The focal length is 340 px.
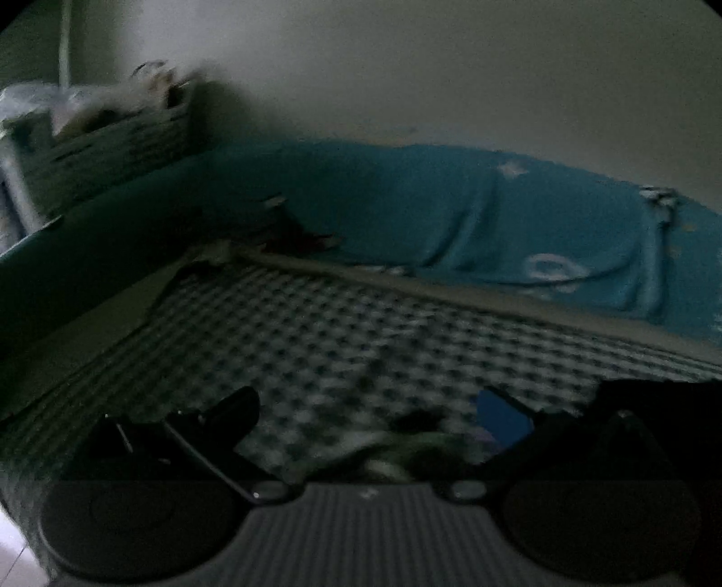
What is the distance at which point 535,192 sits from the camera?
0.347 meters

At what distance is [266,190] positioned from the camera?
486 mm

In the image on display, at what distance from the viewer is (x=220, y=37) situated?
459mm

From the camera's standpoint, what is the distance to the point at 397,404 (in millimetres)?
279

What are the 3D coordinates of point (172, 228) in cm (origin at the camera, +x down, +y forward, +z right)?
(-12.8, 47.7, -33.0)

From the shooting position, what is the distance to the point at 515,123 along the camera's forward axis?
1.264 ft

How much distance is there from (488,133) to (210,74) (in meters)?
0.567

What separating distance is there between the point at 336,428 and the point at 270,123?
53.7 centimetres

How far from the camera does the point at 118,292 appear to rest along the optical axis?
401 mm

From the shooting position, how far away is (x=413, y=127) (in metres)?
0.450

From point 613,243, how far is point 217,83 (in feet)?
2.460

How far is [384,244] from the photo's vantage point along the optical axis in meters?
0.444

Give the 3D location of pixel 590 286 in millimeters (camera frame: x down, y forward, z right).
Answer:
(-22, 345, 276)

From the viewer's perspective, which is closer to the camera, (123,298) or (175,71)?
(123,298)

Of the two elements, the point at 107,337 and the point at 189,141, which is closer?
the point at 107,337

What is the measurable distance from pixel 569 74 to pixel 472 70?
142 mm

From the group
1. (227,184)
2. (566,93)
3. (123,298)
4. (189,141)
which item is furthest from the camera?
(189,141)

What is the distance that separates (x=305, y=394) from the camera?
0.292m

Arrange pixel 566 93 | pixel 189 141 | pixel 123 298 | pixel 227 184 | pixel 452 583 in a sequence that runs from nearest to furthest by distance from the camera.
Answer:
pixel 452 583
pixel 566 93
pixel 123 298
pixel 227 184
pixel 189 141

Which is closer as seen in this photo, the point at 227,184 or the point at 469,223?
the point at 469,223

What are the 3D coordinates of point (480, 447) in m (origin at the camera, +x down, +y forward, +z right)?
(0.114, 0.236, 0.089)

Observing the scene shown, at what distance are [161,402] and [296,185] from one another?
13.86 inches

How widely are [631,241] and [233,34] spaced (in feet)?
2.481
